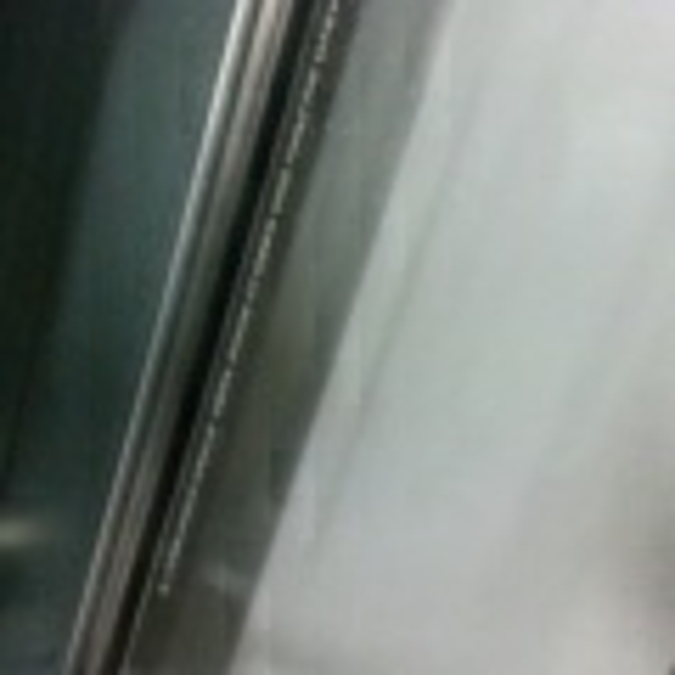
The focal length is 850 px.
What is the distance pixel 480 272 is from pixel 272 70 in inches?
2.67

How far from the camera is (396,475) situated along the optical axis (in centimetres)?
22.0

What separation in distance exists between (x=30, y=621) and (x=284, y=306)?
12.1cm

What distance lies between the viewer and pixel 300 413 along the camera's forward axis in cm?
23.4

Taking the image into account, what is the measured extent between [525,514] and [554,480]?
1.1cm

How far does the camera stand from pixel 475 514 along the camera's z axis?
208 millimetres

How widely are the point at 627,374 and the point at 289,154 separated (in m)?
0.099

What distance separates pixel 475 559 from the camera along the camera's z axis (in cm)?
20.9

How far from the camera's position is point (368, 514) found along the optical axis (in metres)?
0.225

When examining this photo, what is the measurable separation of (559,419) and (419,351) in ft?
0.130

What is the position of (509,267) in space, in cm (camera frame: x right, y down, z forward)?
(3.4, -2.3, 20.1)

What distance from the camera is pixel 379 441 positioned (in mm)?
222

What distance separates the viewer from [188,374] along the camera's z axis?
0.722 ft

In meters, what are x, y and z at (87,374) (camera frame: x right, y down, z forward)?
(-0.075, 0.003, 0.230)

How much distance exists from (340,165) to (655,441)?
10.4cm

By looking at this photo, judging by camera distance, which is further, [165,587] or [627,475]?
[165,587]

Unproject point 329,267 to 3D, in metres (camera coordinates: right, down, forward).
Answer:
(-0.009, -0.026, 0.226)

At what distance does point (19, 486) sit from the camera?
0.250 meters

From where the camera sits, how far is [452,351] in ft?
0.687
